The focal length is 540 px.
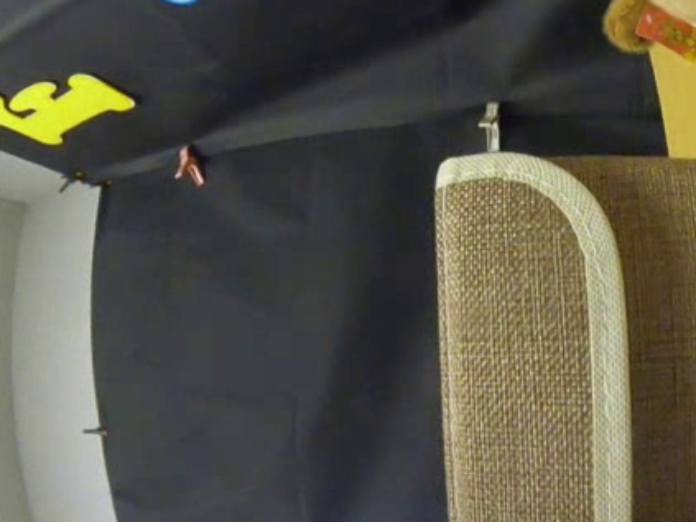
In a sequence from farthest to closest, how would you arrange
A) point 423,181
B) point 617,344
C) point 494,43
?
1. point 423,181
2. point 494,43
3. point 617,344

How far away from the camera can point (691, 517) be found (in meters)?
0.103

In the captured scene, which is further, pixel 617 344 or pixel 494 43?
pixel 494 43

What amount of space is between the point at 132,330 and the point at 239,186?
52.9 centimetres

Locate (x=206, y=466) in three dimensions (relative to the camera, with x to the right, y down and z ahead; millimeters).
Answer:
(-374, 537, 1210)

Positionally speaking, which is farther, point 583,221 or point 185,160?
point 185,160

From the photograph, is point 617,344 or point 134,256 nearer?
point 617,344

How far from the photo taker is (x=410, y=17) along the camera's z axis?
88.1 centimetres

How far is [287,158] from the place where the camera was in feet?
4.182

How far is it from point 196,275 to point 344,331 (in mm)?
469

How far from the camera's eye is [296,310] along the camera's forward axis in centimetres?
116.6

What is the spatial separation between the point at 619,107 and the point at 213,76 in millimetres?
809

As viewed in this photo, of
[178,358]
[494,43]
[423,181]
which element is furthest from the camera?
[178,358]

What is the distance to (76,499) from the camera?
153.6 centimetres

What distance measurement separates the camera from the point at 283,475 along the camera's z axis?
1.099 meters

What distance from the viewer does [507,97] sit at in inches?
38.77

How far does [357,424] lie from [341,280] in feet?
1.100

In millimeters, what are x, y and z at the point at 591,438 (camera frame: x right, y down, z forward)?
(57, 47, 111)

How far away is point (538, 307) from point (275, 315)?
1.095 m

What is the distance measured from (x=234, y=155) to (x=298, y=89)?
308mm

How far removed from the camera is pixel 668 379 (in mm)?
115

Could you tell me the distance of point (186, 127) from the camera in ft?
4.287

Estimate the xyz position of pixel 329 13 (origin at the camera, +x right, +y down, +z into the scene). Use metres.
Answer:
(-0.071, -0.509, 0.879)
